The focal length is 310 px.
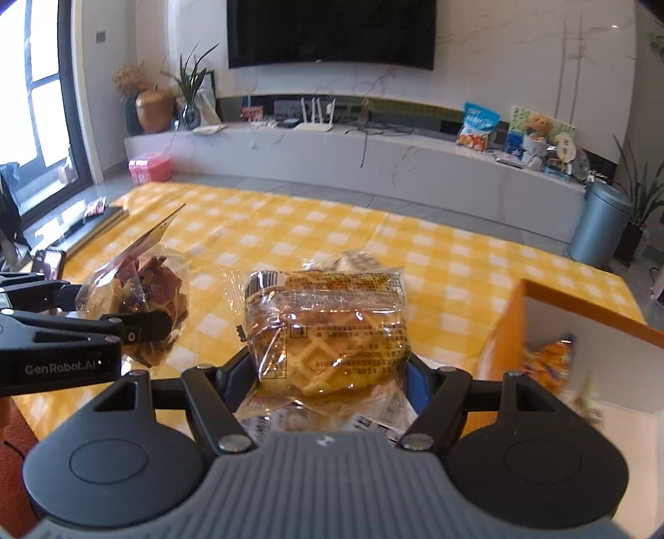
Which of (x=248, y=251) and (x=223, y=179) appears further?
(x=223, y=179)

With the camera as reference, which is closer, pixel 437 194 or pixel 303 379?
pixel 303 379

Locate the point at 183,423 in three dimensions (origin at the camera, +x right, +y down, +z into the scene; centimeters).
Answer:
(-12.8, 12.8, 23.7)

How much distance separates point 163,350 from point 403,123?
5.601ft

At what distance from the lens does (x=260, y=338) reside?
0.410 ft

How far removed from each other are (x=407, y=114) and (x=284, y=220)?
4.417 feet

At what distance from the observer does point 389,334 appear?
0.13 metres

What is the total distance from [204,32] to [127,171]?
133.9 centimetres

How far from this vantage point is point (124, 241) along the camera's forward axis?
476 millimetres

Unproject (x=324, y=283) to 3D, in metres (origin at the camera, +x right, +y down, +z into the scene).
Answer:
(-0.001, 0.002, 0.141)

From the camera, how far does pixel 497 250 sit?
1.503ft

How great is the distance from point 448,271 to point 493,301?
0.08 meters

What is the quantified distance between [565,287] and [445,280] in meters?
0.21

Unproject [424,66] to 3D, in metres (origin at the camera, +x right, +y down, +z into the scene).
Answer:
(0.475, -1.035, 1.194)

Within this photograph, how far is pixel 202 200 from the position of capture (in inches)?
23.59

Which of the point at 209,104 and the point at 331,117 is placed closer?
the point at 331,117

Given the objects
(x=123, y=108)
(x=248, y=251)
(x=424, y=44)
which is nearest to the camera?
(x=248, y=251)

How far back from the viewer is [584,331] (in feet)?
0.68

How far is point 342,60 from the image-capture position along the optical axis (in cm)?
131.6

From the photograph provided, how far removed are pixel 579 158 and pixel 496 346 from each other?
1659mm

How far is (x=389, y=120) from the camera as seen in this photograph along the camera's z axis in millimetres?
1538

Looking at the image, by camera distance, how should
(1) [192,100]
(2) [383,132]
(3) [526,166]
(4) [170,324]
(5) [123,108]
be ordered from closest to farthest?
(4) [170,324]
(3) [526,166]
(2) [383,132]
(1) [192,100]
(5) [123,108]

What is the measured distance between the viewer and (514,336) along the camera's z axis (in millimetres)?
182
